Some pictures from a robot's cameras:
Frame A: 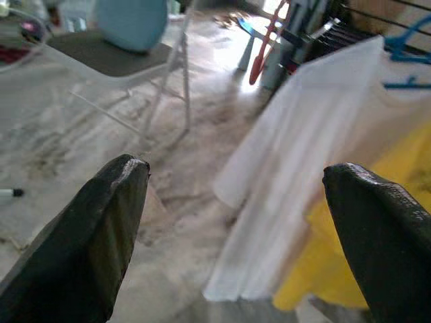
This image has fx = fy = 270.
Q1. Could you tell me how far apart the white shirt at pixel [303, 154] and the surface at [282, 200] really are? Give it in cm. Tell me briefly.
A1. About 9.5 centimetres.

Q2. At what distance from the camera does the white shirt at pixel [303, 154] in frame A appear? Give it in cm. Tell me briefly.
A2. 40.6 centimetres.

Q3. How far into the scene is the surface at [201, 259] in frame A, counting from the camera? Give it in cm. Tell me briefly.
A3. Close to 86.6 centimetres.

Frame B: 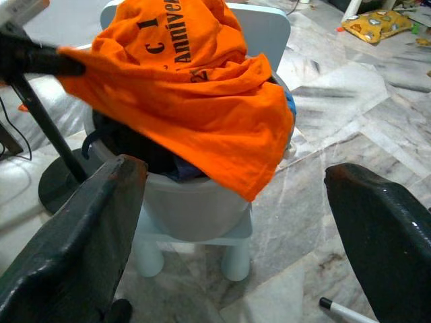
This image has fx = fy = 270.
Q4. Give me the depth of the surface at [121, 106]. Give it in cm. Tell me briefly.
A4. 32.3 centimetres, roughly.

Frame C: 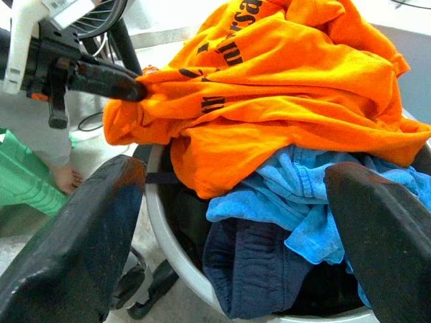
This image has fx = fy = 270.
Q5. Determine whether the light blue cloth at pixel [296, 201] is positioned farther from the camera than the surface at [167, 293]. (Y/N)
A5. N

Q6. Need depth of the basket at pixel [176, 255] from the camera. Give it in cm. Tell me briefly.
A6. Looks like 28.7 centimetres.

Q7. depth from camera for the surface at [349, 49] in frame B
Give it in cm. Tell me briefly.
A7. That's 151.8 centimetres.

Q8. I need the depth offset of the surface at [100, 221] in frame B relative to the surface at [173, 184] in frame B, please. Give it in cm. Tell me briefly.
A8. -25.8 centimetres.

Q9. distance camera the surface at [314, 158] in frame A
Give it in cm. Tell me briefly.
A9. Depth: 39.9 centimetres.

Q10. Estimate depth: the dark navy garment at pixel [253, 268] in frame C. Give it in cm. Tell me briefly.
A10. Its depth is about 23.3 centimetres.

